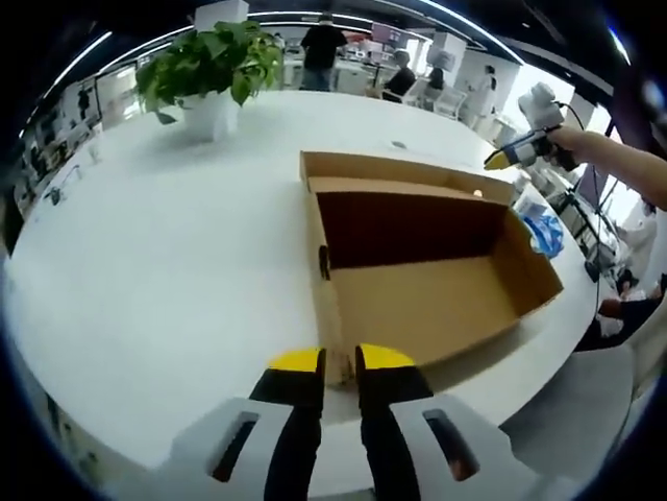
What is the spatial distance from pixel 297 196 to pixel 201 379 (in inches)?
10.63

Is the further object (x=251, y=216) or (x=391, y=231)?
(x=251, y=216)

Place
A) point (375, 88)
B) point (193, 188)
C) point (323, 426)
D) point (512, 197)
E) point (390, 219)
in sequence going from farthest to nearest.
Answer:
point (375, 88), point (193, 188), point (512, 197), point (390, 219), point (323, 426)

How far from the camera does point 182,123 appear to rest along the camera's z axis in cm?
49.0

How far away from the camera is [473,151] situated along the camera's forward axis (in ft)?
2.164

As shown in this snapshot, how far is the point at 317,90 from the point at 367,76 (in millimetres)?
729

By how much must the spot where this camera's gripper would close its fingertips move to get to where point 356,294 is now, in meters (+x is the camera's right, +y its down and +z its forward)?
(0.019, -0.002, 0.105)

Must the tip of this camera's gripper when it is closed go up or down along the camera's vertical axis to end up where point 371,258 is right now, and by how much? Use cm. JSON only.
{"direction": "up", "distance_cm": 3.9}

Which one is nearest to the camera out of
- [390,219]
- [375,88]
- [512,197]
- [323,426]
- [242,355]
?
[323,426]

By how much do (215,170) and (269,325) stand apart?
0.999 feet

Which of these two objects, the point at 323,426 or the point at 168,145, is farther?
the point at 168,145

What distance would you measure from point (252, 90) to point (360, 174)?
0.302 m

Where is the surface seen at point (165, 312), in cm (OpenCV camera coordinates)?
(-19.2, 7.0, 17.5)

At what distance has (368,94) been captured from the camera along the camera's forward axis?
2417 mm

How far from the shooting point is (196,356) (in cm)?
15.9

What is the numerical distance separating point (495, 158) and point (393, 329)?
12.12 inches

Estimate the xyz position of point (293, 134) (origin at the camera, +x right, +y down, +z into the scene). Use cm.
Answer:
(-11.4, -27.1, 46.5)

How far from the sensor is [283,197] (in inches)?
12.35

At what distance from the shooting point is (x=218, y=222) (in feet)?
0.865

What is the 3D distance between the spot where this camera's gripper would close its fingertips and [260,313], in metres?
0.111

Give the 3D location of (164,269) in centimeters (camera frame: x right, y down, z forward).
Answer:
(-21.8, 2.6, 20.5)

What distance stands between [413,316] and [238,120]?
2.114 ft

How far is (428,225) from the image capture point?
0.819ft

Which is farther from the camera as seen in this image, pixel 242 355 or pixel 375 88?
pixel 375 88

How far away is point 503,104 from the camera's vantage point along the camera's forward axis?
3.257m

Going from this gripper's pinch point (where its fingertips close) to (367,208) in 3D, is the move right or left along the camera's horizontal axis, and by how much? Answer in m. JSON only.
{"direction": "right", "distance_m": 0.028}

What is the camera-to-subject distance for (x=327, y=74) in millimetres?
2068
